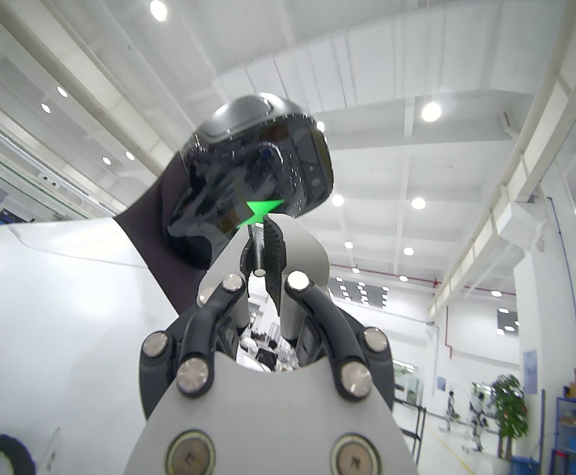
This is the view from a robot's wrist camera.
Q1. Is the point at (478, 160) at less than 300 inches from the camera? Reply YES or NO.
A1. YES

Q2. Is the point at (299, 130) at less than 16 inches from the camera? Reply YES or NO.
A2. YES

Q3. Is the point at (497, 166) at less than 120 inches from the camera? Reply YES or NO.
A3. NO

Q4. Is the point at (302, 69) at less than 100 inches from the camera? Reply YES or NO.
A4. NO

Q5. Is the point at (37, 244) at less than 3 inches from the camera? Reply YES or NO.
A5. NO

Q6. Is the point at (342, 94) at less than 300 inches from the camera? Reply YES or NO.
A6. YES

